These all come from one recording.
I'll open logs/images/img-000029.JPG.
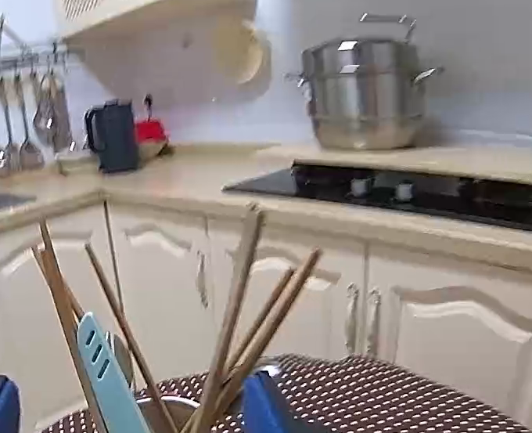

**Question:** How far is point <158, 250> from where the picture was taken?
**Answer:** 121 centimeters

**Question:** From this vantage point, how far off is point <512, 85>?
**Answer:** 109 centimeters

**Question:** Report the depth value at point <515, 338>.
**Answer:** 69 centimeters

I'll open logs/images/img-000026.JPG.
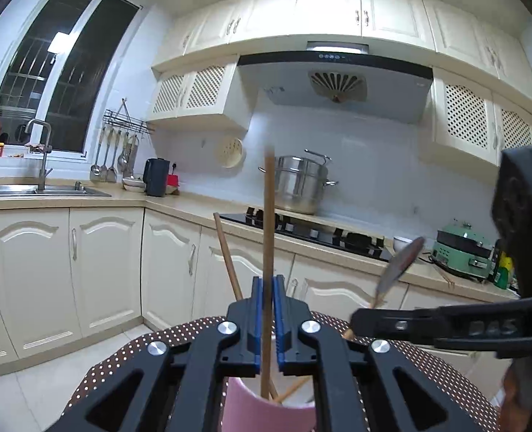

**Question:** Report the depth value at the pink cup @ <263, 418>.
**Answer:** 10 centimeters

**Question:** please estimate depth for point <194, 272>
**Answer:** 92 centimeters

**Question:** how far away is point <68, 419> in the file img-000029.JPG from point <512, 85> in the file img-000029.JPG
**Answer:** 121 centimeters

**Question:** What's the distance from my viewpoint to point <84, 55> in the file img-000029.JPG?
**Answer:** 182 centimeters

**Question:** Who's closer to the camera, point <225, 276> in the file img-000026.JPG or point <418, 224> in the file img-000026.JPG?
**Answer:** point <225, 276> in the file img-000026.JPG

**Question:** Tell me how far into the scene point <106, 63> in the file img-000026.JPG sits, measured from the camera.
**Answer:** 102 centimeters

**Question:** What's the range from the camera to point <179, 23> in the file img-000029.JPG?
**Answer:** 173 centimeters

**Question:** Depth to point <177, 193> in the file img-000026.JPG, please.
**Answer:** 169 centimeters

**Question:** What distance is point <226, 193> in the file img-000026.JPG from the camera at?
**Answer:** 152 centimeters

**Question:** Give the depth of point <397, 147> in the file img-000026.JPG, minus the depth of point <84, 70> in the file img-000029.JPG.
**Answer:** -74 centimeters

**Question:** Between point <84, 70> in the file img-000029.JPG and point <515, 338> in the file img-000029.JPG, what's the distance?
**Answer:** 179 centimeters

